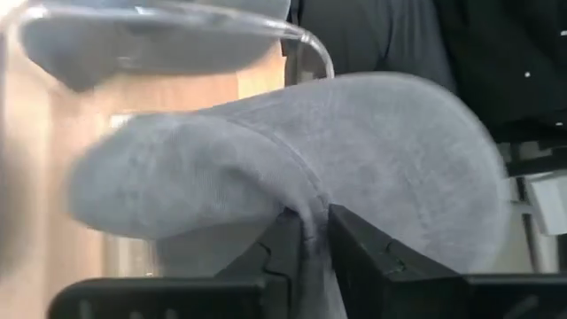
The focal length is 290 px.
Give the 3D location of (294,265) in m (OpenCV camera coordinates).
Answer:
(0.002, 0.024, 0.067)

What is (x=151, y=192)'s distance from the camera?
0.386 ft

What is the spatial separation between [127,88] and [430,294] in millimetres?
249

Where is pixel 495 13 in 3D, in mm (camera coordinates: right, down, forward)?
(361, -256, 488)

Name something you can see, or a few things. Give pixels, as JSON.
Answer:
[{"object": "grey hat", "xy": [372, 159]}]

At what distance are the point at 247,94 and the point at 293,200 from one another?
17.9cm

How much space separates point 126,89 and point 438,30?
1.861 feet

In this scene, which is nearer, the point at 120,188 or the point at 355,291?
the point at 355,291

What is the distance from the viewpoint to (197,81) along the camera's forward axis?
24.7cm

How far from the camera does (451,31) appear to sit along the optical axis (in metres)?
0.537

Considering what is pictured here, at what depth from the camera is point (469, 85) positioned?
532mm

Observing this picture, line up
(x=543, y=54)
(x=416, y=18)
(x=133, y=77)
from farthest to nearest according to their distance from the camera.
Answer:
(x=416, y=18)
(x=543, y=54)
(x=133, y=77)

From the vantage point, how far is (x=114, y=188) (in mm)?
120

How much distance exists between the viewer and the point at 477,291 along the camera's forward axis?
3.5cm

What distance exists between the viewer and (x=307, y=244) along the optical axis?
0.098 metres

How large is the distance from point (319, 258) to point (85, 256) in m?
0.184

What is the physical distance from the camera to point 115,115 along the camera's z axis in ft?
0.723

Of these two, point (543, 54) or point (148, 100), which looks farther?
point (543, 54)
